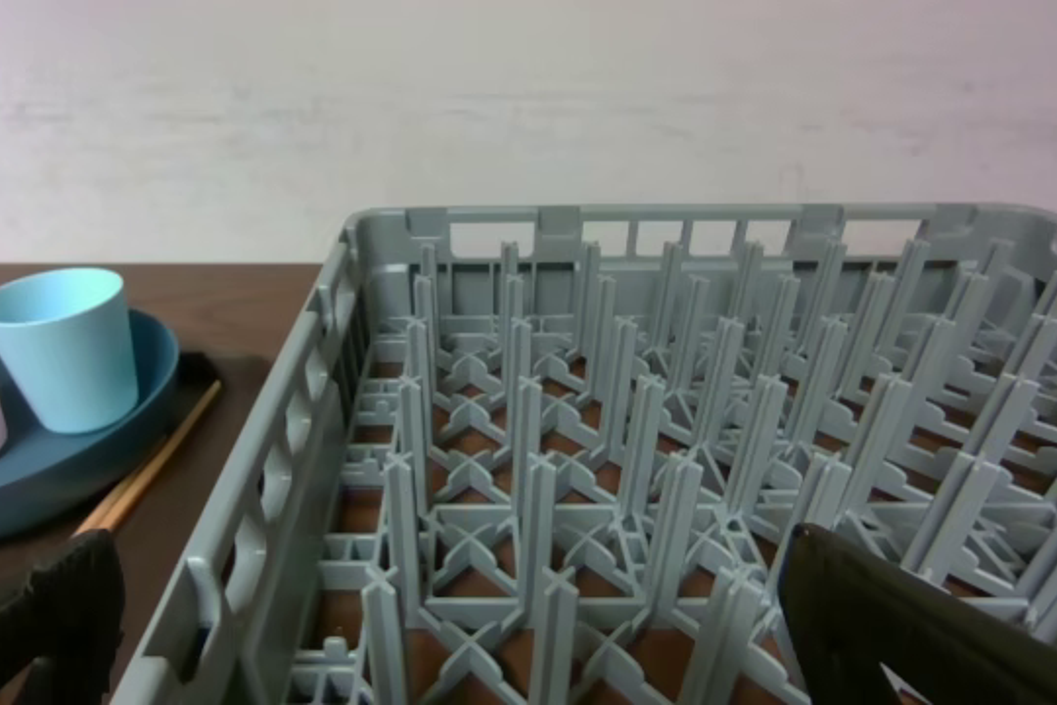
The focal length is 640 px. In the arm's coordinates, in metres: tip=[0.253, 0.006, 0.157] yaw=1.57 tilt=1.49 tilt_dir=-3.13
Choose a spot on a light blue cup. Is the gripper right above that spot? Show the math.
Light blue cup: at (65, 326)
Going straight down, the gripper lands: below the image
Offset right in the image ≈ -0.214 m
Offset up in the image ≈ 0.231 m
Image right, in the arm's axes = (cos(yaw), sin(yaw)) = (cos(1.57), sin(1.57)) = (0.001, 1.000)
Image up, in the arm's axes = (-sin(yaw), cos(yaw)) = (-1.000, 0.001)
Move = offset right * image right + offset up * image up = -0.214 * (0.001, 1.000) + 0.231 * (-1.000, 0.001) = (-0.231, -0.214) m
New position = tip + move = (0.253, 0.006) + (-0.231, -0.214) = (0.022, -0.208) m
Length of the move = sqrt((-0.231)^2 + (-0.214)^2) = 0.315 m
Lined up (within 0.02 m)? 0.315 >= 0.02, so no
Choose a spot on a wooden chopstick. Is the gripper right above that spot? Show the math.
Wooden chopstick: at (126, 492)
Going straight down, the gripper lands: below the image
Offset right in the image ≈ -0.184 m
Offset up in the image ≈ 0.189 m
Image right, in the arm's axes = (cos(yaw), sin(yaw)) = (cos(1.57), sin(1.57)) = (0.001, 1.000)
Image up, in the arm's axes = (-sin(yaw), cos(yaw)) = (-1.000, 0.001)
Move = offset right * image right + offset up * image up = -0.184 * (0.001, 1.000) + 0.189 * (-1.000, 0.001) = (-0.189, -0.184) m
New position = tip + move = (0.253, 0.006) + (-0.189, -0.184) = (0.064, -0.178) m
Length of the move = sqrt((-0.189)^2 + (-0.184)^2) = 0.264 m
Lined up (within 0.02 m)? 0.264 >= 0.02, so no
